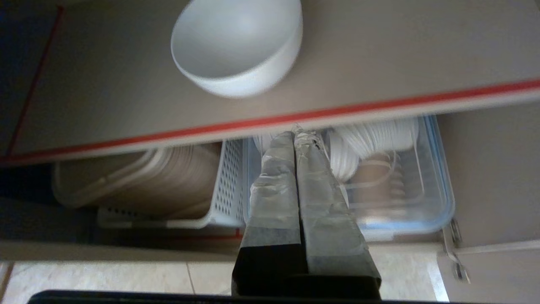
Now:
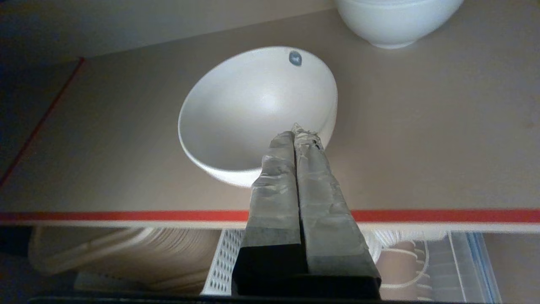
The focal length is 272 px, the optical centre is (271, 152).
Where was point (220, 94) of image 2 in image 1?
[203, 22]
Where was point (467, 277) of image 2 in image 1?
[428, 173]
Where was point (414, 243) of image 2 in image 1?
[386, 154]
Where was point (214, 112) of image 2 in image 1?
[199, 39]
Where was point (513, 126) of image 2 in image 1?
[452, 26]
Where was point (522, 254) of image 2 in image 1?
[469, 147]
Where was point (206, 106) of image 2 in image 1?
[192, 33]
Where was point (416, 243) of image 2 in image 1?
[388, 153]
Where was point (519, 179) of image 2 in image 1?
[451, 68]
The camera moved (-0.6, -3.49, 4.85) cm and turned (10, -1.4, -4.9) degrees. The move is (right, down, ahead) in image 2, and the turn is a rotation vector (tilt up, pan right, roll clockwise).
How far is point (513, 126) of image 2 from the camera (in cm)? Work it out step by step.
Match in image 1: (452, 26)
Lens distortion: small
Corrected for the turn = (452, 26) rotated by (-10, 1.4, 4.9) degrees = (459, 93)
Disparity in x = 459 − 513 = -54 px
Pixels from centre = 459 − 271 = 188 px
Depth = (focal length × move right − pixels from centre × move ahead) / disparity = (272 × (-0.6) − 188 × 4.85) / (-54) = (-163.2 − 911.8) / (-54) = -1075 / (-54) = 19.9 cm
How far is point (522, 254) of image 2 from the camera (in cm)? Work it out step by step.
Match in image 1: (469, 147)
Lens distortion: small
Corrected for the turn = (469, 147) rotated by (-10, 1.4, 4.9) degrees = (481, 213)
Disparity in x = 481 − 522 = -41 px
Pixels from centre = 481 − 271 = 210 px
Depth = (focal length × move right − pixels from centre × move ahead) / disparity = (272 × (-0.6) − 210 × 4.85) / (-41) = (-163.2 − 1018.5) / (-41) = -1181.7 / (-41) = 28.8 cm
